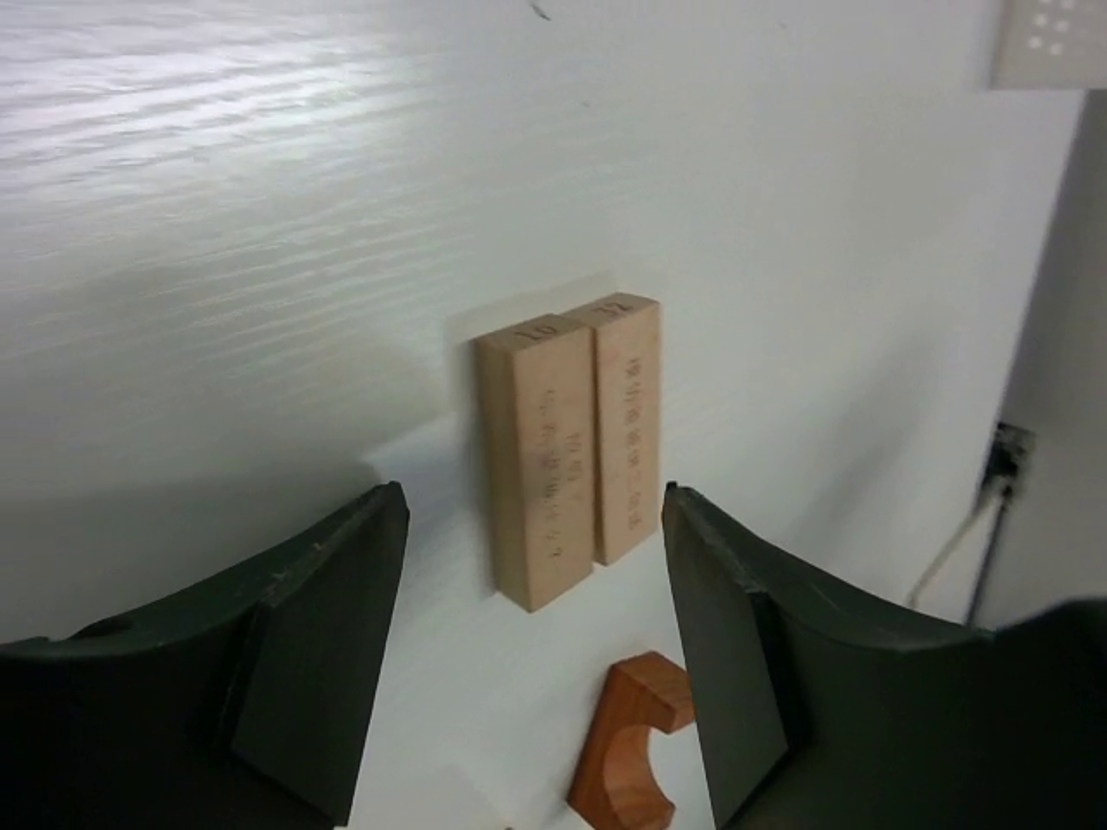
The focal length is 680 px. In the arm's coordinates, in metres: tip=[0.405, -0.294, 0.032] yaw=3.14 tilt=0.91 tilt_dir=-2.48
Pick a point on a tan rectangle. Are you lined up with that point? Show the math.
Tan rectangle: at (537, 384)
Spot straight below the gripper: (463, 469)
Error right in the picture ≈ 0.011 m
Error up in the picture ≈ 0.022 m
Picture right, in the arm's axes = (cos(yaw), sin(yaw)) = (cos(3.14), sin(3.14)) = (-1.000, 0.002)
Picture up, in the arm's axes = (-sin(yaw), cos(yaw)) = (-0.002, -1.000)
Move = error right · picture right + error up · picture up = 0.011 · (-1.000, 0.002) + 0.022 · (-0.002, -1.000) = (-0.011, -0.022) m
New position = tip + move = (0.405, -0.294) + (-0.011, -0.022) = (0.394, -0.316) m
Distance to move = √((-0.011)² + (-0.022)²) = 0.025 m
Lined up (within 0.02 m)? 0.025 ≥ 0.02, so no
